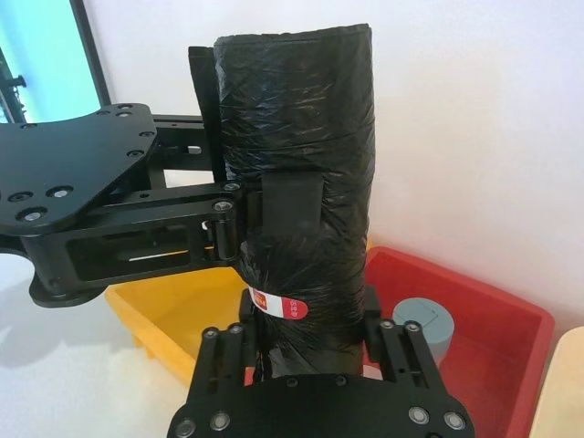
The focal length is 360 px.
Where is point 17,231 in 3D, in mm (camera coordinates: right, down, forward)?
(-71, 3, 92)

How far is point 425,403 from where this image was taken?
3.50 inches

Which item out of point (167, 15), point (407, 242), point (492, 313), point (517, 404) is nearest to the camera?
point (517, 404)

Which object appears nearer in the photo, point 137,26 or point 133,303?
point 133,303

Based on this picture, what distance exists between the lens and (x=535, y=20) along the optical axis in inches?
10.43

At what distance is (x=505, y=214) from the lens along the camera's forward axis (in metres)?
0.342

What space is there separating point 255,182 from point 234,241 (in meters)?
0.021

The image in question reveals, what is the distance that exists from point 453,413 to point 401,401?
0.012m

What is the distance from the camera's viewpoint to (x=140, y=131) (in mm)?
144

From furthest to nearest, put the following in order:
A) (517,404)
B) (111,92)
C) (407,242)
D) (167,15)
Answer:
(111,92)
(167,15)
(407,242)
(517,404)

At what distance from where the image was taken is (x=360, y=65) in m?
0.095

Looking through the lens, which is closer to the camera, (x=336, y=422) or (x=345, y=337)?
(x=336, y=422)

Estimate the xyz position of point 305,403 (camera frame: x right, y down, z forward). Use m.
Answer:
(0.003, 0.046, 0.089)

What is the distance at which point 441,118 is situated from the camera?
13.53 inches

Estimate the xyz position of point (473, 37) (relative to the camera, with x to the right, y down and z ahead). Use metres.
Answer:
(0.149, -0.151, 0.296)

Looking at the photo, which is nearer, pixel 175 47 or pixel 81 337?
pixel 81 337

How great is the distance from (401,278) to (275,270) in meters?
0.325

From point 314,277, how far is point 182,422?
0.191 feet

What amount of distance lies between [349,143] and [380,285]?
14.17 inches

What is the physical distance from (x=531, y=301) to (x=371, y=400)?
0.352 metres

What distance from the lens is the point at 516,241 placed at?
0.346 m

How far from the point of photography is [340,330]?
13.5 centimetres

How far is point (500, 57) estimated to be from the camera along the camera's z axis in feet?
0.950
